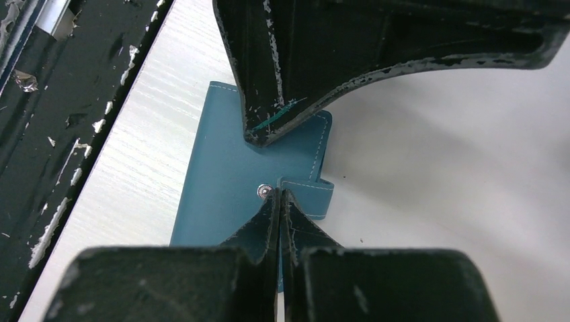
Prompt: Less than 0.4 metres between the lens and the spot at pixel (x=79, y=198)? Yes or no?
Response: yes

Prompt: Find which of the spot at pixel (x=277, y=108) and the spot at pixel (x=545, y=105) lies farther from the camera.
Response: spot at pixel (x=545, y=105)

Prompt: Depth to the spot at pixel (x=35, y=137), please. In m, please. Just the number.
Response: 0.171

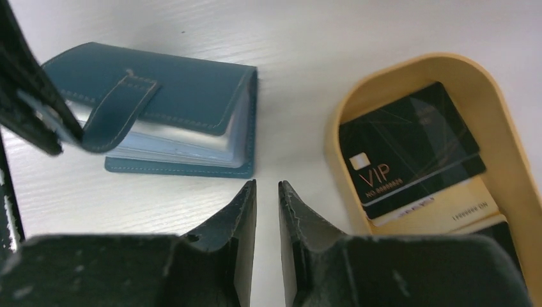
Prompt: Less than 0.082 metres between the lens and the spot at pixel (x=269, y=235)? Yes or no?
Response: no

Prompt: Find which of the spot at pixel (x=125, y=87) and the spot at pixel (x=403, y=34) lies farther from the camera.
Response: spot at pixel (x=403, y=34)

Prompt: Depth to the spot at pixel (x=148, y=138), please. In m, please. Just the number.
Response: 0.143

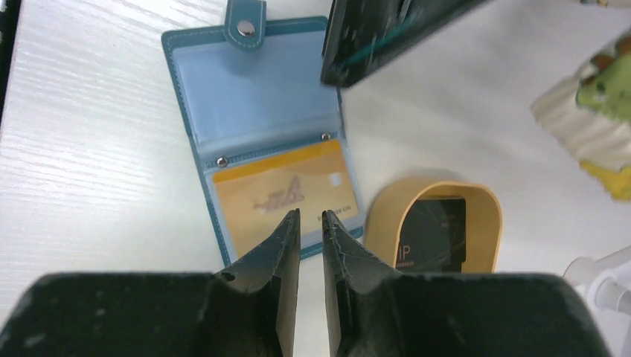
Prompt: Less than 0.27 metres between the lens and the spot at pixel (x=106, y=151)? Yes or no?
Response: yes

Prompt: Find which of the spot at pixel (x=89, y=250) and the spot at pixel (x=452, y=157) lies farther from the camera.
Response: spot at pixel (x=452, y=157)

Prompt: Depth to the spot at pixel (x=355, y=49), please. In m, please. Just the number.
Response: 0.123

